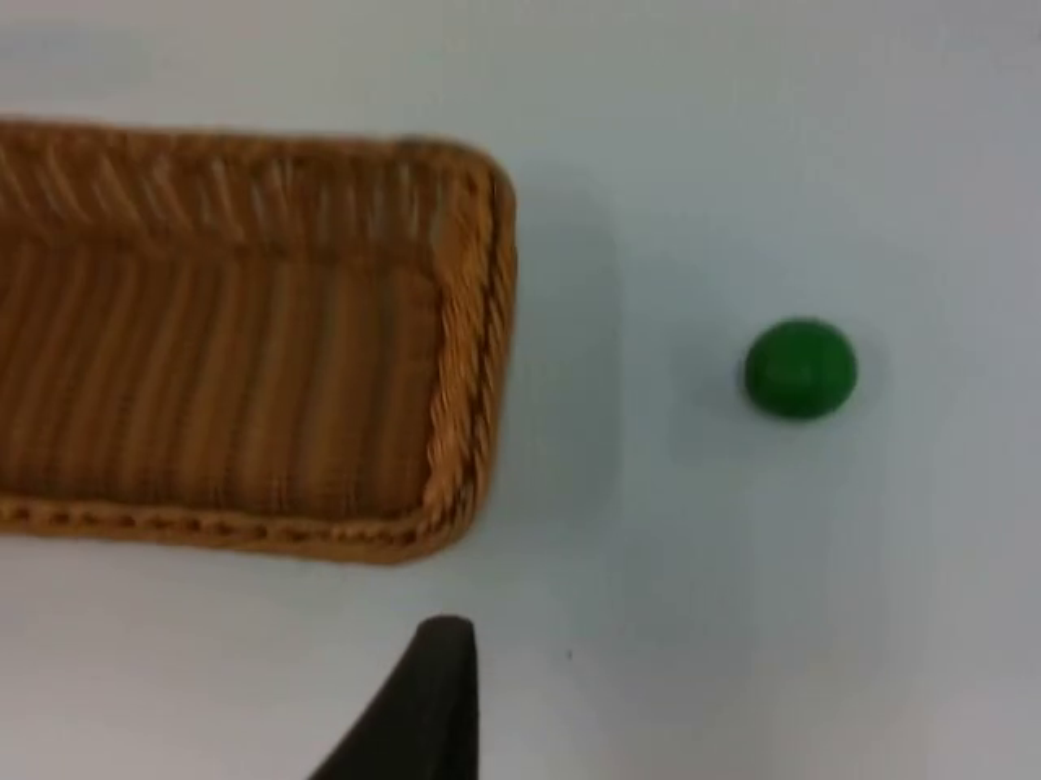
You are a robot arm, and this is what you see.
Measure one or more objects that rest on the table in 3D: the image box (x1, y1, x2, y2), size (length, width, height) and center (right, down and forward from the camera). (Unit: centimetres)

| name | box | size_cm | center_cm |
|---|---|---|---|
| green ball | [743, 318, 857, 419] | [4.0, 3.7, 4.0] | [11.2, -0.2, 40.7] |

